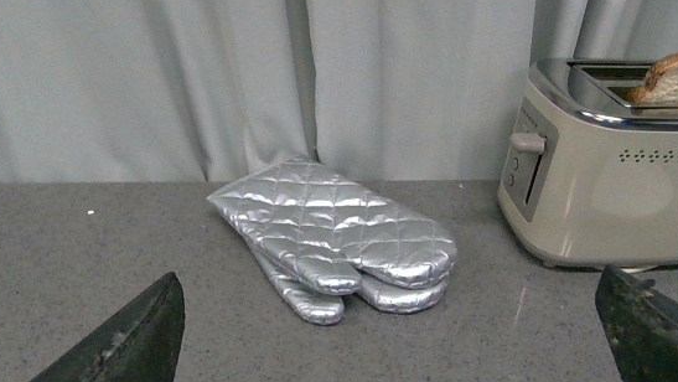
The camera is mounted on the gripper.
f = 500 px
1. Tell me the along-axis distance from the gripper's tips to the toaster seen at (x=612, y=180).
32.6 cm
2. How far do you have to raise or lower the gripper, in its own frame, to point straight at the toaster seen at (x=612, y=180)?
Down 15.3 cm
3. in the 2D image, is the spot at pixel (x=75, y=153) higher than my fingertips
Yes
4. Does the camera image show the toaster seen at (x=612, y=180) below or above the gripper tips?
Above
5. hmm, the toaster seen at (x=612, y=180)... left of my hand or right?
Right
